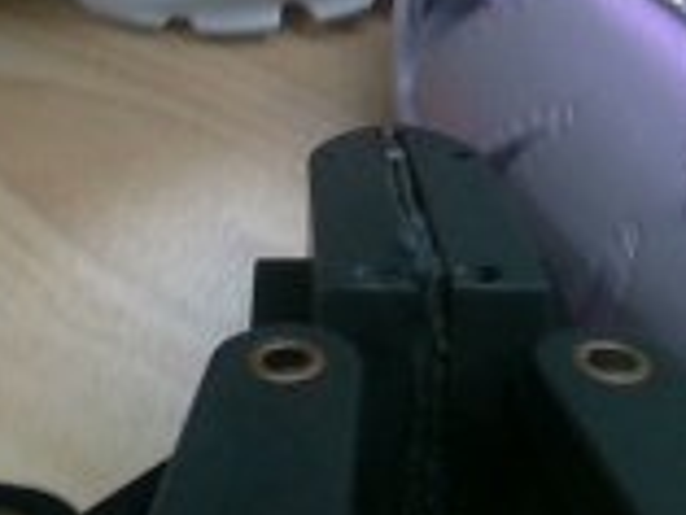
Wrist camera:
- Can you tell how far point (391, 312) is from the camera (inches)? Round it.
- 3 inches, roughly.
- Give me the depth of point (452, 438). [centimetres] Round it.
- About 8 centimetres.
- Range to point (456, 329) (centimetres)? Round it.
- Depth: 7 centimetres.
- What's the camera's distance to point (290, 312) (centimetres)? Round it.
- It's roughly 9 centimetres from the lens.
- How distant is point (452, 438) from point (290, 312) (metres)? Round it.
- About 0.02 metres, straight-line.
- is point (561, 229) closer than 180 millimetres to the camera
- yes
